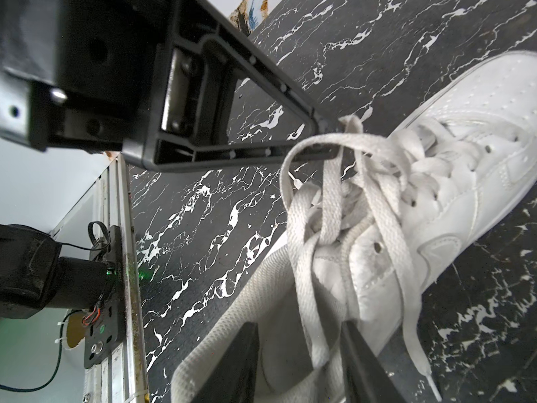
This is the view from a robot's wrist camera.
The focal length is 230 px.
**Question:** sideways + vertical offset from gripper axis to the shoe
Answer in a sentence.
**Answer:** To point right at the shoe, I need to shift 0.033 m to the right and 0.037 m up.

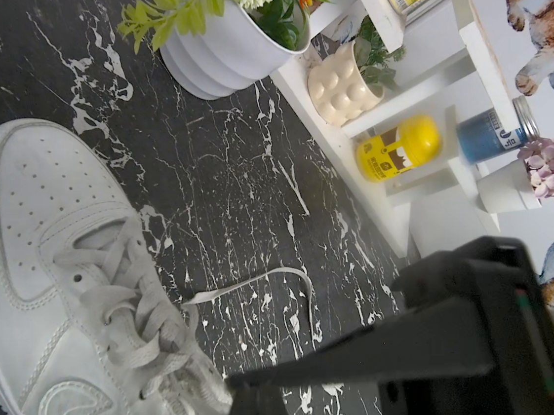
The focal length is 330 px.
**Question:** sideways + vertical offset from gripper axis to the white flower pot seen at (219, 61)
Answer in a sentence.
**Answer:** To point right at the white flower pot seen at (219, 61), I need to shift 0.037 m to the left and 0.070 m up.

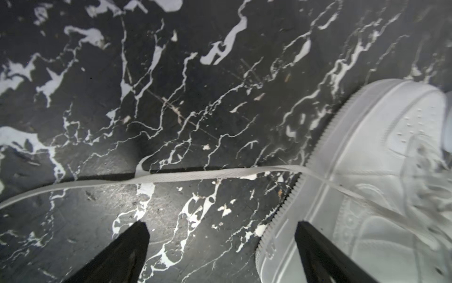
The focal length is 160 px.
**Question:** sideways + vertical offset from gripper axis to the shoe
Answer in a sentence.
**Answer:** To point right at the shoe, I need to shift 0.168 m to the right and 0.041 m up.

